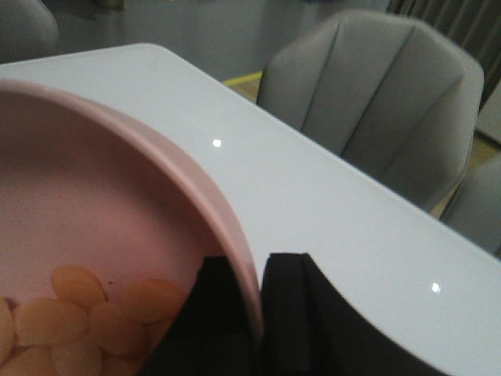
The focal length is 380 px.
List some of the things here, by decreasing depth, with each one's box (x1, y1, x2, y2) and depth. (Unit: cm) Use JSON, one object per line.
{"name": "gray upholstered chair", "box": [258, 10, 483, 210], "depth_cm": 85.9}
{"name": "gray upholstered chair", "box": [441, 155, 501, 258], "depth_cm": 73.5}
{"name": "orange oval candy", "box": [51, 265, 106, 312], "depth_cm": 14.9}
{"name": "orange oval candy", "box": [13, 298, 88, 345], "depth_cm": 14.5}
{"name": "orange oval candy", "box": [90, 302, 147, 357], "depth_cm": 14.4}
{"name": "orange oval candy", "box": [121, 279, 186, 324], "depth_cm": 14.4}
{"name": "orange oval candy", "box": [0, 297, 15, 365], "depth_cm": 14.3}
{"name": "orange oval candy", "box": [52, 335, 103, 376], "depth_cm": 14.2}

